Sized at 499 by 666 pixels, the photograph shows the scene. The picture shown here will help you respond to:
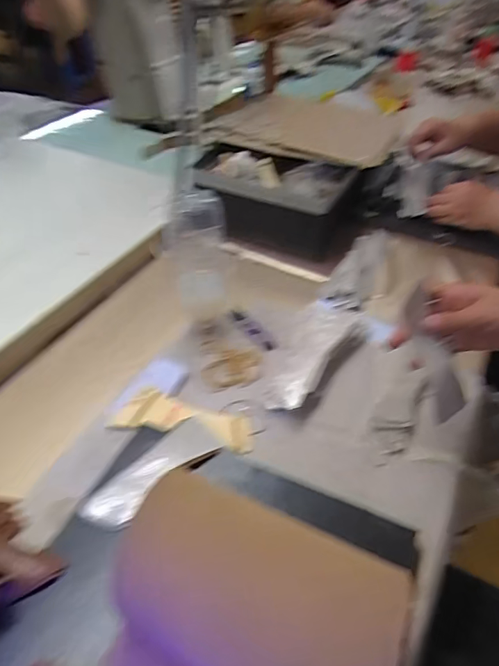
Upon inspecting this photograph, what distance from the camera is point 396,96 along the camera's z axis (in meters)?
1.327

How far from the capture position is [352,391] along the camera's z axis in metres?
0.566

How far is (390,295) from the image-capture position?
0.716 metres

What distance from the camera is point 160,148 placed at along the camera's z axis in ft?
3.377

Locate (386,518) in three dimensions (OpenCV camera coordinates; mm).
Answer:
(130, 176, 442)

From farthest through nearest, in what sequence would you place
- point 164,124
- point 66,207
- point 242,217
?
point 164,124
point 66,207
point 242,217

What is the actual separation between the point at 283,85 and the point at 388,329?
3.302 feet

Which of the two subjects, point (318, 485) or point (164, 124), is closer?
point (318, 485)

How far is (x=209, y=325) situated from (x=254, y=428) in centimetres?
17.1

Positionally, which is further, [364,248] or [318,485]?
[364,248]

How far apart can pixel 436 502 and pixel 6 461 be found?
1.557 feet

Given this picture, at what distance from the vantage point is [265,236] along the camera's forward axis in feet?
2.594

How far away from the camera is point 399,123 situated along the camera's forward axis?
118.4 cm

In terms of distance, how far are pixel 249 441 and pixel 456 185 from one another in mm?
579

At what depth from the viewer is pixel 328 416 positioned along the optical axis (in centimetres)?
54.8

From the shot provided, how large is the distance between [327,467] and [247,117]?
0.683 metres

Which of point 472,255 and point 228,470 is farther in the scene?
point 472,255

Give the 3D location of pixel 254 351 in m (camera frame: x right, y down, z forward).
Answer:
(0.007, 0.025, 0.629)

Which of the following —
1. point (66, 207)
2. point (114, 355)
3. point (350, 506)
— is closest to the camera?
point (350, 506)

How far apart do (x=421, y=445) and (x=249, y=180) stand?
0.505 m

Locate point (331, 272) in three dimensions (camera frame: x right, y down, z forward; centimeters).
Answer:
(13.3, -9.8, 76.6)

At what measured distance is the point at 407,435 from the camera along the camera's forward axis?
51.8 cm

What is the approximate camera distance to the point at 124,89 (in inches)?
44.01
